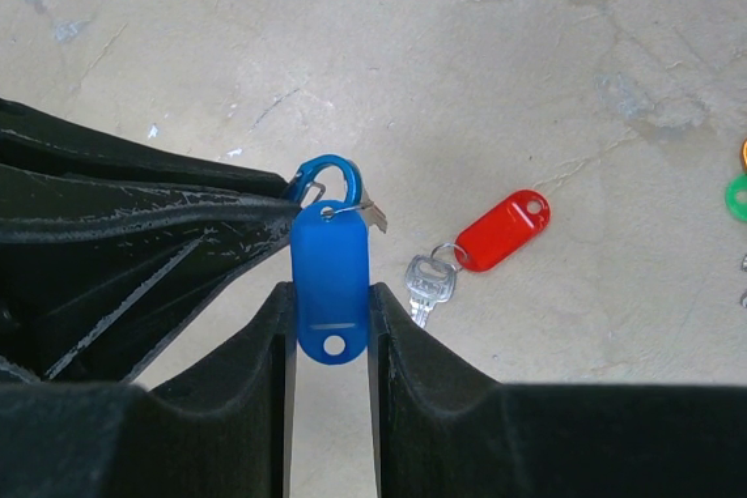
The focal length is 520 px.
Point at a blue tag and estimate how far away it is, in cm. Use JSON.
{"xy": [330, 247], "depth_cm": 14.5}
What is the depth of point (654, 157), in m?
0.222
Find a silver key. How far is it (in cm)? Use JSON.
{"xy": [431, 286], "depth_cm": 25.6}
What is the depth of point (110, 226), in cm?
10.5
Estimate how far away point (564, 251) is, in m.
0.237
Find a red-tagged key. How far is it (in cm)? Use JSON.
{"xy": [518, 217], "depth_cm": 23.8}
